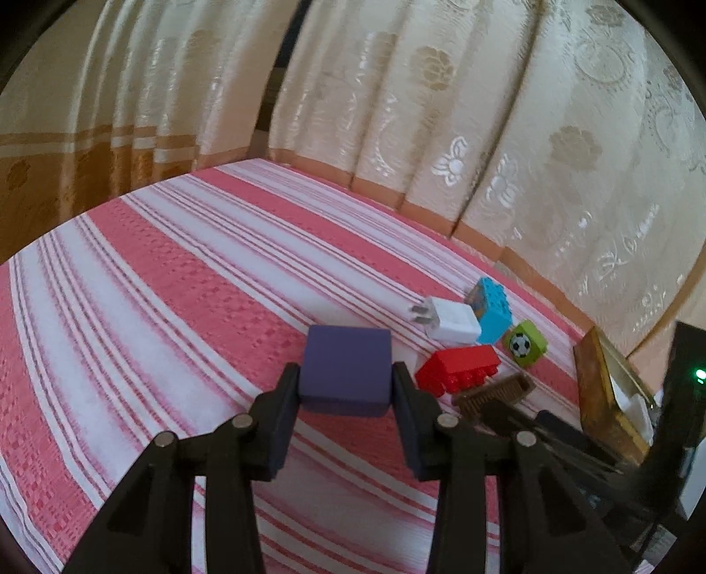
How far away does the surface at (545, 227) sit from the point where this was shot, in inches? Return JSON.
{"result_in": 13.6}

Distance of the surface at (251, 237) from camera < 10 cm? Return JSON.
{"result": false}

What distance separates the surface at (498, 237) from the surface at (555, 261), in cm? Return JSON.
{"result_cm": 11.6}

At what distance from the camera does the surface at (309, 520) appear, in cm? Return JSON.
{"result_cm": 9.6}

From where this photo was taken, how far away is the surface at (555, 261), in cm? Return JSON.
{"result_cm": 35.3}

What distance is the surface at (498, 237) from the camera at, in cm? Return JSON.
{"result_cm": 37.8}

